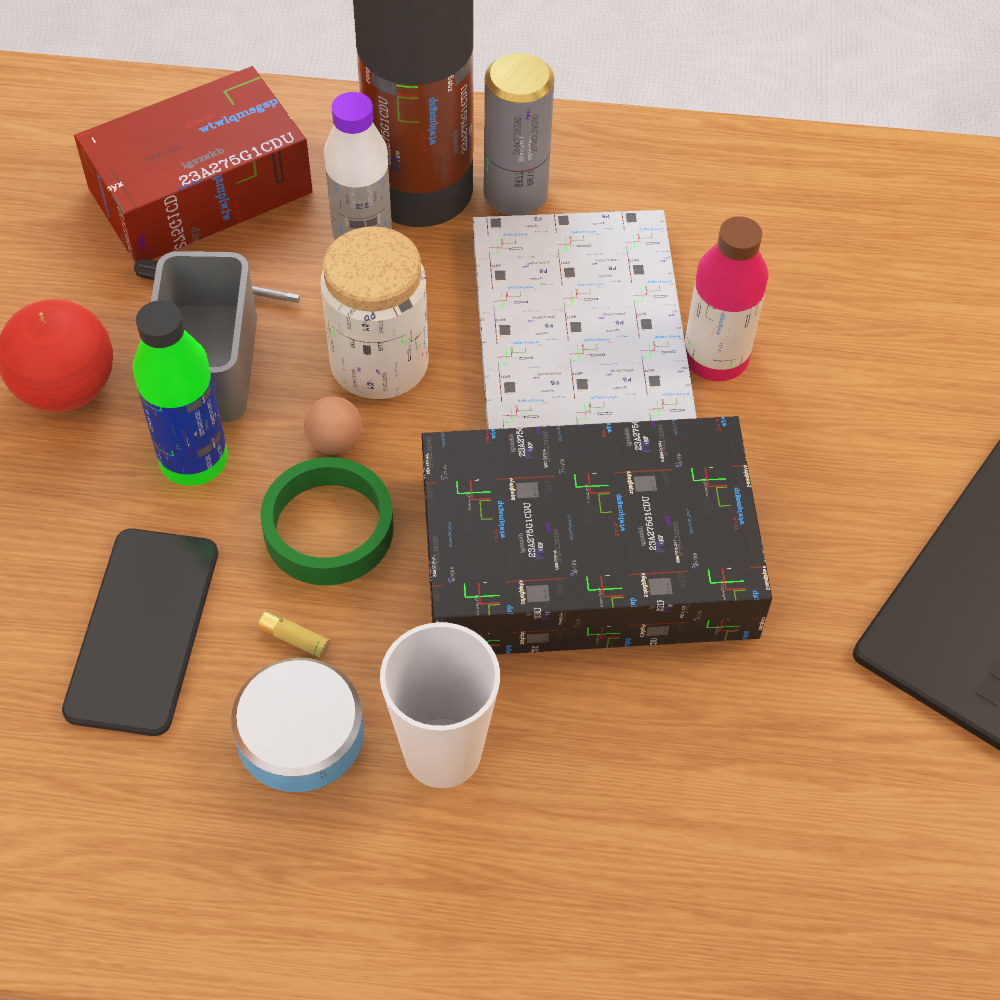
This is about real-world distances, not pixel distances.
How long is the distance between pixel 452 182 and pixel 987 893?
668 mm

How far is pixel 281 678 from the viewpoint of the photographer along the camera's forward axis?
110.2cm

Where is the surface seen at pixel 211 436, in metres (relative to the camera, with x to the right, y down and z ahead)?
(-0.205, -0.045, 1.191)

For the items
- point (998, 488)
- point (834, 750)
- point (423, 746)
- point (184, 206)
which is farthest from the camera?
point (184, 206)

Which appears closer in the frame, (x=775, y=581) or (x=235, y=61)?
(x=775, y=581)

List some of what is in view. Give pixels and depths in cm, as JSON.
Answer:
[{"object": "bottle", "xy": [727, 302], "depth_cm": 120.4}, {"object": "box", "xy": [195, 164], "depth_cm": 131.2}]

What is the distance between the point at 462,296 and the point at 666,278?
0.161 metres

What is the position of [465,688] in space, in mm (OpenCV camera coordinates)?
(-22, 122, 1084)

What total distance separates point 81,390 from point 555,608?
390 mm

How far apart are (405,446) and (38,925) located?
1.397 ft

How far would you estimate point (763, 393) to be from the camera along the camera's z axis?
127.8cm

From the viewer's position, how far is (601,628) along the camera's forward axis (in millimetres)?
1132

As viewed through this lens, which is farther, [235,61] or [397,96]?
[235,61]

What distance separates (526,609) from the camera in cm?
110.6

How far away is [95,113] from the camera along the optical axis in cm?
142.7

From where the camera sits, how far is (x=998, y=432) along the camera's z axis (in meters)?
1.261

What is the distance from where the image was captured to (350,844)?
107.8 centimetres

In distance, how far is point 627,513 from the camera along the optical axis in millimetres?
1148
